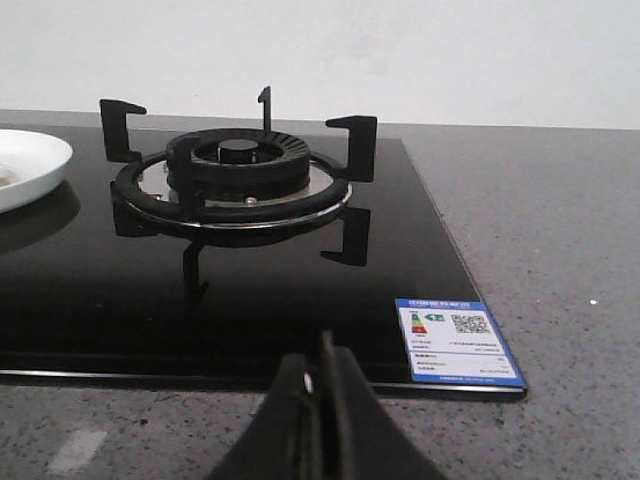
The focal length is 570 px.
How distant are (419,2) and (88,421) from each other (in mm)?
578

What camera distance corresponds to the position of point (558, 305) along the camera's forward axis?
0.310m

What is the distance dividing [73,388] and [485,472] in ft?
0.532

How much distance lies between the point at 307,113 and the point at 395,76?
0.371ft

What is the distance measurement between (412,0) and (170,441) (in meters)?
0.574

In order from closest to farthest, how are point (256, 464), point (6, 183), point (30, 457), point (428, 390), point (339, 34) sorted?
point (256, 464)
point (30, 457)
point (428, 390)
point (6, 183)
point (339, 34)

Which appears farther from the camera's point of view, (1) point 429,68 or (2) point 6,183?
(1) point 429,68

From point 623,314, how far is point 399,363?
0.140 metres

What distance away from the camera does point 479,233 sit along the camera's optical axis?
39.5cm

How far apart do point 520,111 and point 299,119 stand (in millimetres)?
267

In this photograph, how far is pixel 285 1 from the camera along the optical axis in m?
0.642

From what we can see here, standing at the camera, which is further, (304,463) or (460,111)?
(460,111)

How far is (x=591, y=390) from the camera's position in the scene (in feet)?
0.812

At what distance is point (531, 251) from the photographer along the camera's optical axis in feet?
1.220

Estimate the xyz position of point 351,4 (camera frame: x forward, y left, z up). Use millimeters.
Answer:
(643, -35, 265)

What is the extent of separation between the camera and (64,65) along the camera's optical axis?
2.203 feet

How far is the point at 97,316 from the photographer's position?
0.889ft

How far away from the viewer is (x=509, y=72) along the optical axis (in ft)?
2.223

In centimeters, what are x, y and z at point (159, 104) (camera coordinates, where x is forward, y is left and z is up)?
(69.3, 19.6, 16.5)

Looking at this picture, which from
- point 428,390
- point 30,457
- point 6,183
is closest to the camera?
point 30,457

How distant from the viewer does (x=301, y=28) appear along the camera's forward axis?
0.654 metres

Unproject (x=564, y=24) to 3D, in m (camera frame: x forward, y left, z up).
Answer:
(0.655, -0.275, 0.243)

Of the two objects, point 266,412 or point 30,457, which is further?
point 30,457
